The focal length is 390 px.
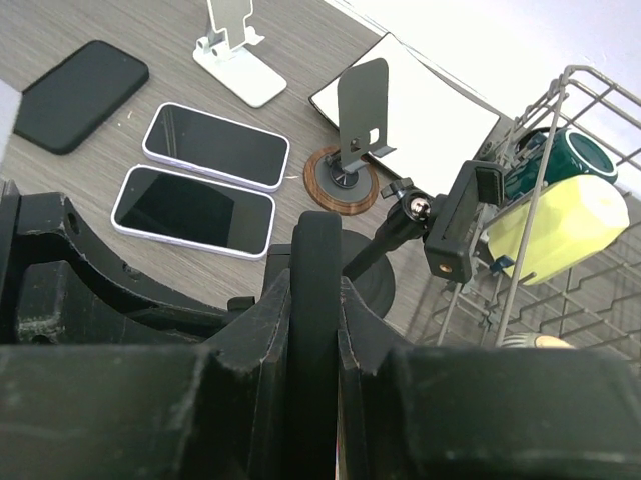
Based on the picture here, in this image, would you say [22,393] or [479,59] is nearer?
[22,393]

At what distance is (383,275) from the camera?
41.3 cm

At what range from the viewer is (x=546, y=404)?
0.101 ft

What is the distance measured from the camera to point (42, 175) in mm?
371

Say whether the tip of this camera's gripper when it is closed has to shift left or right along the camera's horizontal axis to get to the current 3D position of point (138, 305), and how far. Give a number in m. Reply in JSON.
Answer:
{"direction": "left", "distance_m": 0.067}

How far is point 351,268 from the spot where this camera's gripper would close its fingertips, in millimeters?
231

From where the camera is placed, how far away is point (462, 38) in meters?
0.607

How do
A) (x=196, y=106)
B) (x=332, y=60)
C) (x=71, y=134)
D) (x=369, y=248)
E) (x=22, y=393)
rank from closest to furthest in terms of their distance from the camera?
(x=22, y=393) < (x=369, y=248) < (x=71, y=134) < (x=196, y=106) < (x=332, y=60)

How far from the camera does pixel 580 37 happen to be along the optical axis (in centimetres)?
53.7

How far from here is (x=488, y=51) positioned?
60.5cm

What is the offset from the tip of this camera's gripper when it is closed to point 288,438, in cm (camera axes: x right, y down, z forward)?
(-0.5, 2.8, -5.9)

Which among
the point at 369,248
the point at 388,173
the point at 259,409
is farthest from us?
the point at 388,173

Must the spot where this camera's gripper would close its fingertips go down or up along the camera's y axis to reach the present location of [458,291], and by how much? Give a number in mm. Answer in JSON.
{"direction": "down", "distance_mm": 29}

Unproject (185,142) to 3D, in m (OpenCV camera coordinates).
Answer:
(-0.146, -0.104, 0.419)

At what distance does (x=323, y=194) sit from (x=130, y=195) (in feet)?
0.651

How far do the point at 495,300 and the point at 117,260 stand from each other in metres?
0.428

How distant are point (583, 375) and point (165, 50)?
551 millimetres

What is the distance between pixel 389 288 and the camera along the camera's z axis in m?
0.409

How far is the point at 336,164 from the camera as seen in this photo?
461mm

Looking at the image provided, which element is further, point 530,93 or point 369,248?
point 530,93

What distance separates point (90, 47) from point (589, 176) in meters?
0.543

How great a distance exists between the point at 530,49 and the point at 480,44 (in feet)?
0.237

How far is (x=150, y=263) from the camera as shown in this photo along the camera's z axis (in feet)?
1.199

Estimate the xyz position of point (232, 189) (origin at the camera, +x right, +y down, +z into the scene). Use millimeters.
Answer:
(-93, -53, 412)

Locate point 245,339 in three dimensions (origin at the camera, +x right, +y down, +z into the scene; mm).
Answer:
(-16, 21, 84)

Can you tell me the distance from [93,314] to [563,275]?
21.12 inches

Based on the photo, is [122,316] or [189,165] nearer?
[122,316]
